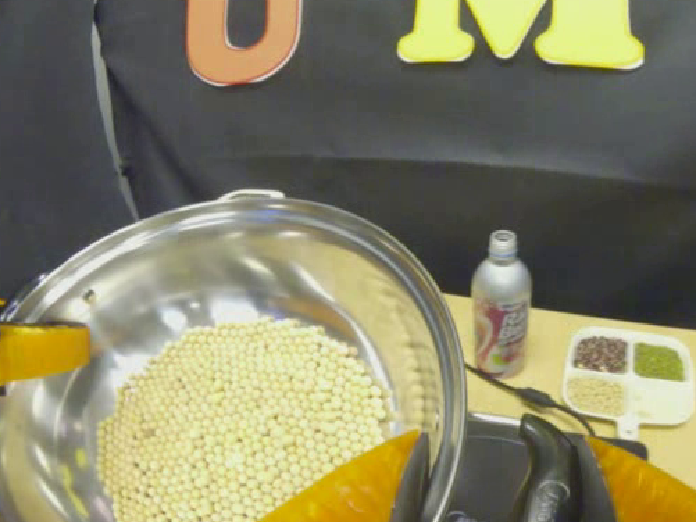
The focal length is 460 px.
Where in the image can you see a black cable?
[524, 394]

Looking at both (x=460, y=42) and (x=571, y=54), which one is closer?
(x=571, y=54)

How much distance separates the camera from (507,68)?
553 mm

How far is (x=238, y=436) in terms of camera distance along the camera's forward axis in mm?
214

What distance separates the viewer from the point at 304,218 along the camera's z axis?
245 millimetres

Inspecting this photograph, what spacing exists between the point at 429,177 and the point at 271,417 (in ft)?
1.831

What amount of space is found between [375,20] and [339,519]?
0.717 metres

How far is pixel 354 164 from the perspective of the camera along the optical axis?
2.460 feet

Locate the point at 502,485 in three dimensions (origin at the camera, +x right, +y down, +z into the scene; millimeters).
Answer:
(116, 219, 321)

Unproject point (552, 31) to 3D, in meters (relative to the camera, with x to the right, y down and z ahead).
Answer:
(0.252, -0.369, 0.494)

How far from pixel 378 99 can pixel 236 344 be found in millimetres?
548

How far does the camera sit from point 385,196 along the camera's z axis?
0.752 metres

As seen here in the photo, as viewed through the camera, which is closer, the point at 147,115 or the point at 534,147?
the point at 534,147

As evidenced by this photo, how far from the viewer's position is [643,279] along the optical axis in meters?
0.579

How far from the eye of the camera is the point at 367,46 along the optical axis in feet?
2.095

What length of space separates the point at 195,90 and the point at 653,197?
88.2 centimetres

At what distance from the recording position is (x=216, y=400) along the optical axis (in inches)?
9.29

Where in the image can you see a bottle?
(500,301)

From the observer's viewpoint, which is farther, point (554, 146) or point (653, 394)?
point (554, 146)
